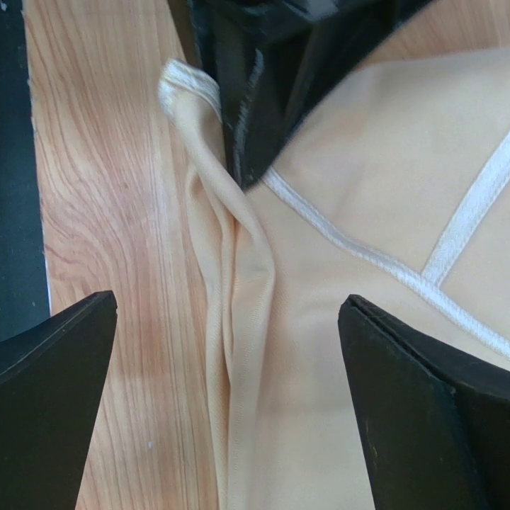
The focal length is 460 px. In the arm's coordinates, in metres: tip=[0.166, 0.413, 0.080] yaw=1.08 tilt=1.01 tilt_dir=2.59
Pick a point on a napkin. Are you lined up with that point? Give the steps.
Napkin: at (460, 266)
Going straight down, the gripper lands at: (213, 307)
Error right in the image ≈ 0.121 m
Error up in the image ≈ 0.020 m
Image right, in the arm's axes = (cos(yaw), sin(yaw)) = (cos(1.08), sin(1.08)) = (0.471, 0.882)
Image up, in the arm's axes = (-sin(yaw), cos(yaw)) = (-0.882, 0.471)
Move = error right · image right + error up · image up = 0.121 · (0.471, 0.882) + 0.020 · (-0.882, 0.471) = (0.039, 0.116) m
New position = tip + move = (0.166, 0.413) + (0.039, 0.116) = (0.205, 0.529) m
Distance to move = √(0.039² + 0.116²) = 0.122 m
Lined up (within 0.02 m)? 0.122 ≥ 0.02, so no
